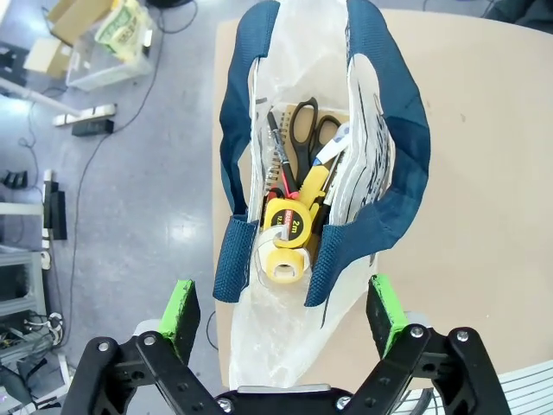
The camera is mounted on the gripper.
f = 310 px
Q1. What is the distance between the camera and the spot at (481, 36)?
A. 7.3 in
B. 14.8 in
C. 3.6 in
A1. B.

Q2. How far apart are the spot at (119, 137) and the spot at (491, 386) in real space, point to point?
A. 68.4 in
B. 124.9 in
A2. A.

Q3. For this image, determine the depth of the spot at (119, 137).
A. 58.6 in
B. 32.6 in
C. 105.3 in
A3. A.

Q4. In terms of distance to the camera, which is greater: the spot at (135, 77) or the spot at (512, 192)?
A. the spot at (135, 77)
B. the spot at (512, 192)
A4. A.

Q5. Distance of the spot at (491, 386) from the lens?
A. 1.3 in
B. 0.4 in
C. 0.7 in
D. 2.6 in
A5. D.

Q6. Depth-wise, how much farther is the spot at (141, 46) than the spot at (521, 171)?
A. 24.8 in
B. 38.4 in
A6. B.

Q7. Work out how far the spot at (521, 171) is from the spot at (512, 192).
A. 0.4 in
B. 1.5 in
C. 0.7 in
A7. B.

